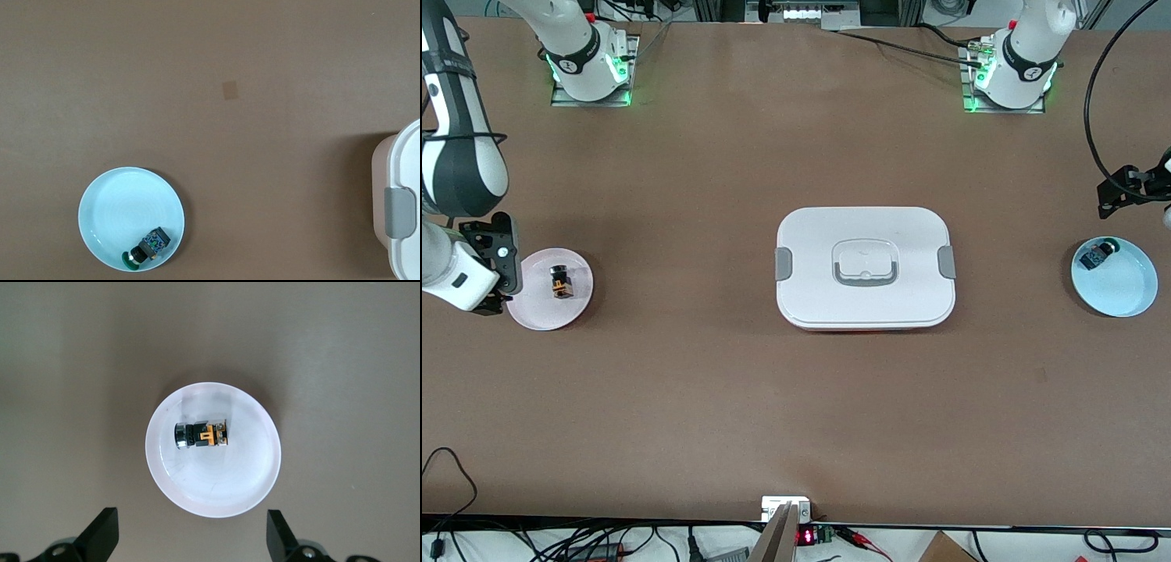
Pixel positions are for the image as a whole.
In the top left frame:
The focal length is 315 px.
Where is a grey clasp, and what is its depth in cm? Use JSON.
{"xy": [399, 213], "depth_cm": 39.3}
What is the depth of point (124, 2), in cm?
51.6
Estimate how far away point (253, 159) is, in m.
0.54
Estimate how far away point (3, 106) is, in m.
0.54
